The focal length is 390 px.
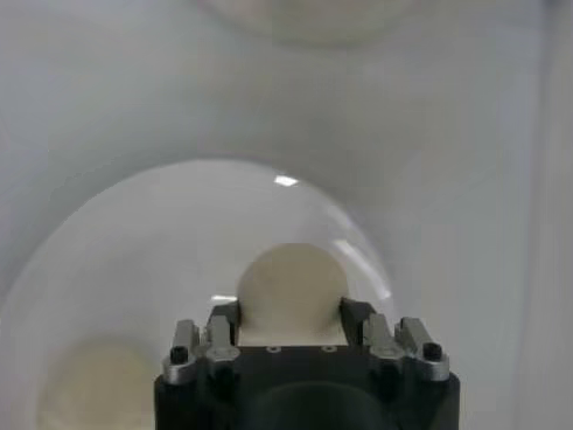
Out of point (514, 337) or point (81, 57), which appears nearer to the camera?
point (81, 57)

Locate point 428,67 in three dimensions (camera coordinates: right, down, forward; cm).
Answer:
(14.1, -14.7, 38.8)

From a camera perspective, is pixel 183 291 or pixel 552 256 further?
pixel 552 256

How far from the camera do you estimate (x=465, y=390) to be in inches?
15.84

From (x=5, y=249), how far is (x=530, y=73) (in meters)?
0.53

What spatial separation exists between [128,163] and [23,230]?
8.9 cm

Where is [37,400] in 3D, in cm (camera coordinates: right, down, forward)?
(-17.7, 13.2, 26.3)

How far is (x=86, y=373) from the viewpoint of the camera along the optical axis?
27.9 cm

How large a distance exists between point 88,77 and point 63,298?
6.51 inches

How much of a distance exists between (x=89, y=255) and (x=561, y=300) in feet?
1.60

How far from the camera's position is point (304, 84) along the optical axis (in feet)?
1.13

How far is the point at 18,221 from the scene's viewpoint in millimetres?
271

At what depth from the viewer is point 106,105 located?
0.29 m

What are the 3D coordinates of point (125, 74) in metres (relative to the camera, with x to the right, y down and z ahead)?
(-0.126, -0.109, 0.297)

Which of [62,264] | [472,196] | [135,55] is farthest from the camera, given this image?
[472,196]

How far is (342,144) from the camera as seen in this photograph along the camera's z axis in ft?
1.17

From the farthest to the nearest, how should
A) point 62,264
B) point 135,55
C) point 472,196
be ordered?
point 472,196, point 135,55, point 62,264

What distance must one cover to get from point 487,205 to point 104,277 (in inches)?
14.75

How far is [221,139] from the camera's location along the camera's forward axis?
321mm

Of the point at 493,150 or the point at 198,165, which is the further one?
the point at 493,150

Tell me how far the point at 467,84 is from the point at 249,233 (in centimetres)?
27.8

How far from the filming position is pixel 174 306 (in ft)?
0.99

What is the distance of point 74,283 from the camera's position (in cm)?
26.9
